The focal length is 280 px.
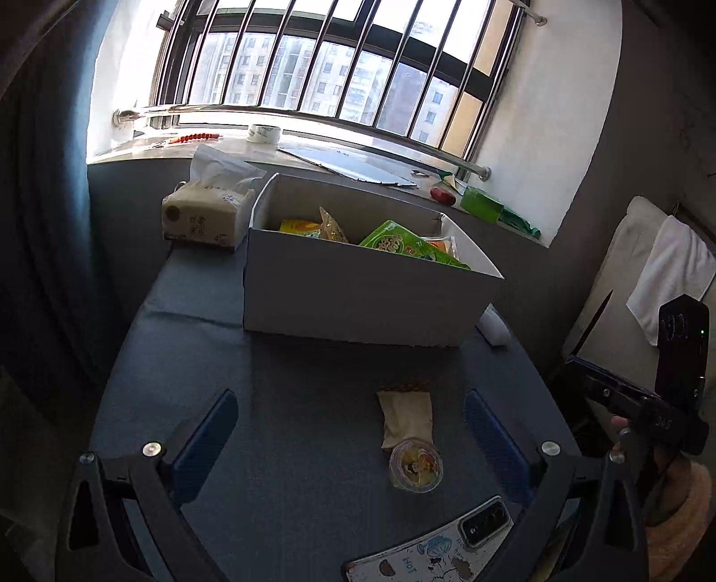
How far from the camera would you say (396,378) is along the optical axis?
0.293 metres

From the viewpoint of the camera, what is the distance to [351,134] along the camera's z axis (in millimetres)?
851

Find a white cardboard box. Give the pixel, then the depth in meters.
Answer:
[358,305], 0.279 meters

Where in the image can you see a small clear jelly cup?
[416,466]

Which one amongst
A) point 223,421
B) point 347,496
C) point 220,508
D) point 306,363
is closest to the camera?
point 223,421

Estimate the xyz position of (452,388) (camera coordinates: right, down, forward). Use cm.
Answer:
(11.8, 9.3, 30.3)

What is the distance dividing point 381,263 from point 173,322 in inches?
9.08

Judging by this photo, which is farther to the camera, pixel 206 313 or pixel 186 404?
pixel 206 313

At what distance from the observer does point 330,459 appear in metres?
0.205

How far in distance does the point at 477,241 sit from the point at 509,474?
2.051ft

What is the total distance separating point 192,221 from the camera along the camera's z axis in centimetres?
34.7

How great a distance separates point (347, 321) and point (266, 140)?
0.583 meters

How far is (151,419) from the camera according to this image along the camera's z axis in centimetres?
17.3

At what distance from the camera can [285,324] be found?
28.5 centimetres

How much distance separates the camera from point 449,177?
2.658 feet

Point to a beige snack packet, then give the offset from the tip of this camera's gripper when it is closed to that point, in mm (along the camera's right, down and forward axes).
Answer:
(406, 417), offset (50, 64, 107)

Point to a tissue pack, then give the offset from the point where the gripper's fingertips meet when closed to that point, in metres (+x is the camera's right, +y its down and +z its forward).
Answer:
(206,215), offset (-0.213, -0.173, 0.214)

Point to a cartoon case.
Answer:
[439,546]

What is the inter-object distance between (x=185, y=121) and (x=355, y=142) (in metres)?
0.655

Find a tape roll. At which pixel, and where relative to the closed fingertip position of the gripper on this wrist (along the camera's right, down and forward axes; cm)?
(264, 133), offset (-22.8, -49.2, 45.1)

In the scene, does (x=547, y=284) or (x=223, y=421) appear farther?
(x=547, y=284)

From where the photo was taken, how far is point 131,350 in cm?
21.1

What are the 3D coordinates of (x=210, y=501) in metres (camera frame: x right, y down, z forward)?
(-0.104, 0.140, 0.146)
